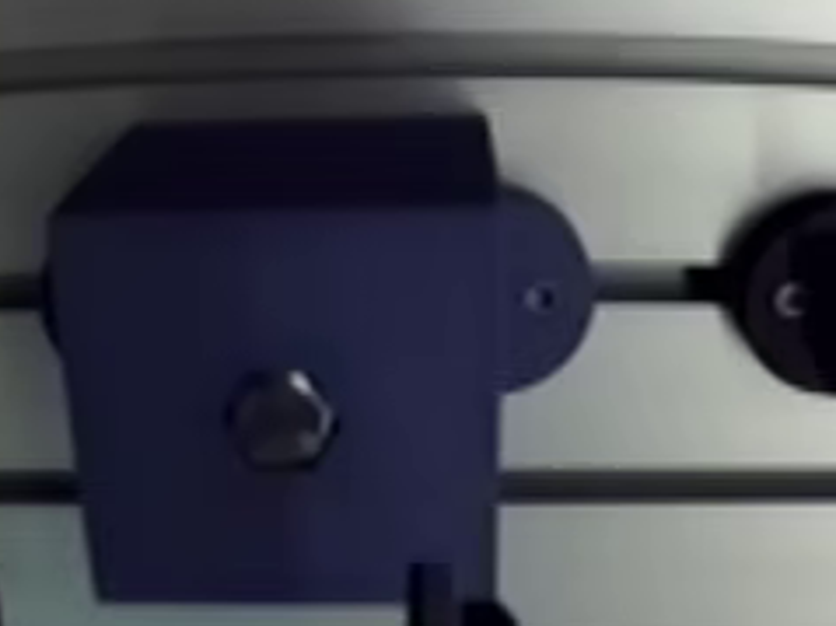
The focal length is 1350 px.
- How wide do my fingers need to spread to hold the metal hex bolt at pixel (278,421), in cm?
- About 1.8 centimeters
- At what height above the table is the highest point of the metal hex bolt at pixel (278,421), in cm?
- About 7.2 centimeters
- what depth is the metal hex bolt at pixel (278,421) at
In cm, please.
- About 22.5 centimeters
